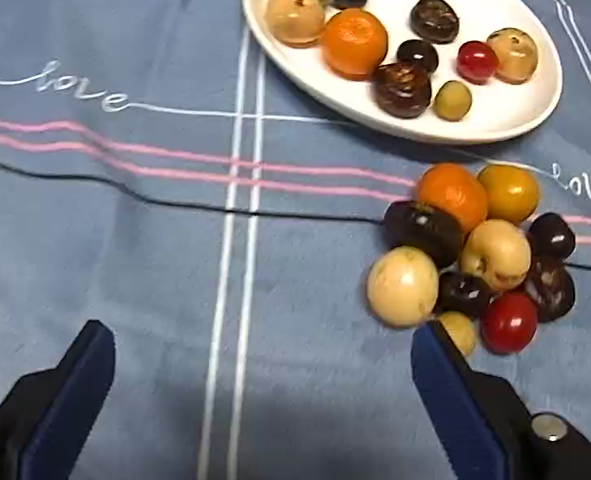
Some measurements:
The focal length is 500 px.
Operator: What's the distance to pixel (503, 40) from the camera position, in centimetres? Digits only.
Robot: 34.1
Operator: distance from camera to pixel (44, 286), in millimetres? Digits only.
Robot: 236
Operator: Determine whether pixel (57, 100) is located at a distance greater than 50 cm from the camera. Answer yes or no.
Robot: No.
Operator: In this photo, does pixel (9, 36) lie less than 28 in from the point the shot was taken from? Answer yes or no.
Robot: Yes.
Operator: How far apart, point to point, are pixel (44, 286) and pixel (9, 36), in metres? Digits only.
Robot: 0.217
